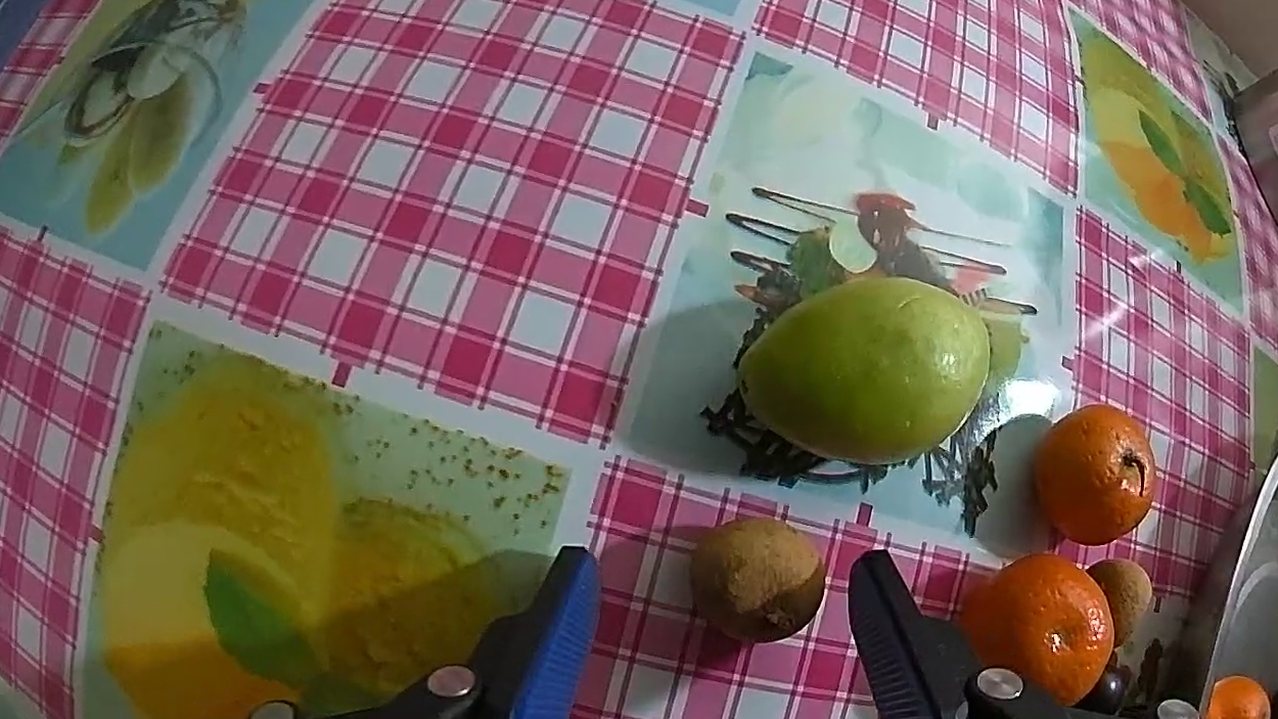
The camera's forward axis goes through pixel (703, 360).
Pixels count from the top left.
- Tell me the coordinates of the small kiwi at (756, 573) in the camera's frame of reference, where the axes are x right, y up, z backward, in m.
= (0.007, -0.033, -0.114)
